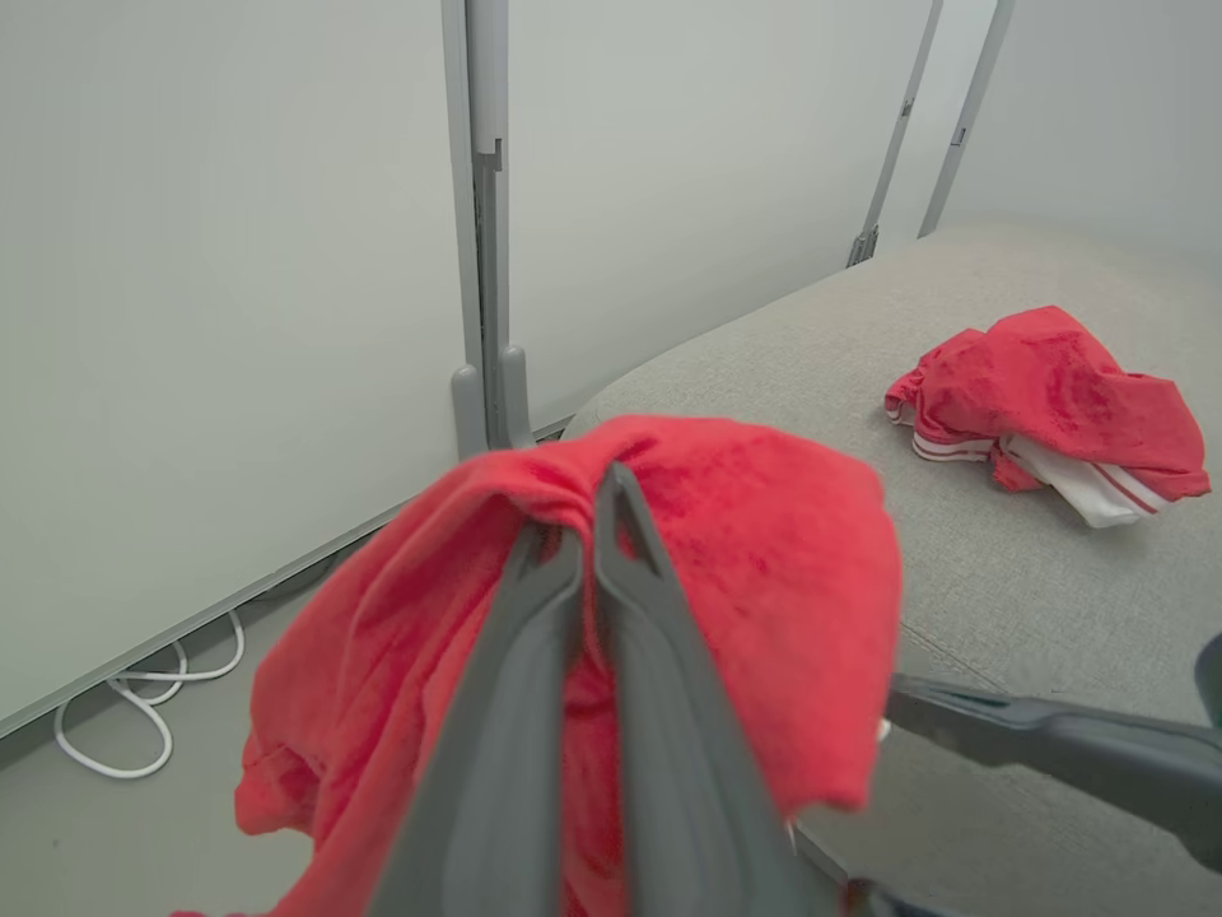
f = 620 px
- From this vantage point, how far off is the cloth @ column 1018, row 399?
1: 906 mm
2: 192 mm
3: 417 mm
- 3
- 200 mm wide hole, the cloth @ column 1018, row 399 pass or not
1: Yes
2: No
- 1
